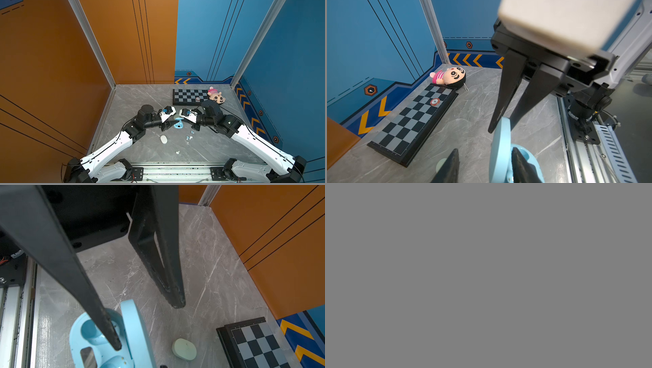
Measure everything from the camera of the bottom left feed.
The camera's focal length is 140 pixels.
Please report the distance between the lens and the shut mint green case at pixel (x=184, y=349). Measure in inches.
Maybe 13.5in.
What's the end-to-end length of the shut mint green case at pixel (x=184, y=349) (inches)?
2.5in or so.
